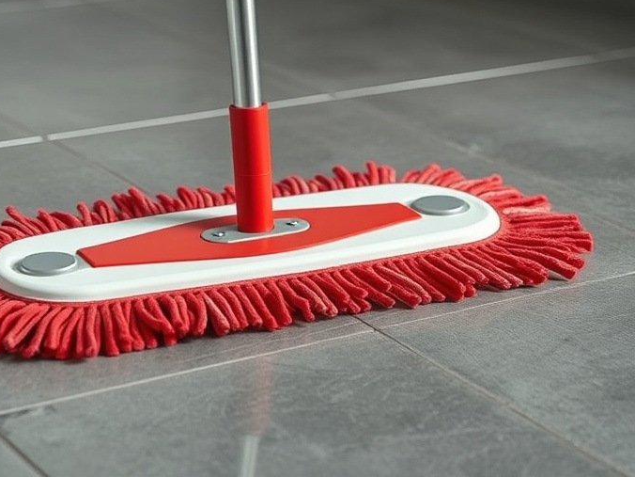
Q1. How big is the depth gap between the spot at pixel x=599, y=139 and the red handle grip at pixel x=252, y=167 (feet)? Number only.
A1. 1.4

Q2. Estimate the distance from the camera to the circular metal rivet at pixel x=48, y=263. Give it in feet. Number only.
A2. 5.4

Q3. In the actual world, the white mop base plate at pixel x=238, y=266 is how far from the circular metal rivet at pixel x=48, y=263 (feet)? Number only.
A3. 0.5

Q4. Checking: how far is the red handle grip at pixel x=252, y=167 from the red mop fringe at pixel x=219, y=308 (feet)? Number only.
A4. 0.5

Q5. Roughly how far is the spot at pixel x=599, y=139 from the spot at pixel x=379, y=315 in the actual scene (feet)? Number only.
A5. 1.8

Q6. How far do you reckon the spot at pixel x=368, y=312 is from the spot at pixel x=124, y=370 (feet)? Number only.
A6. 0.7

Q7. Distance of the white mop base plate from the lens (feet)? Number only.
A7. 5.4

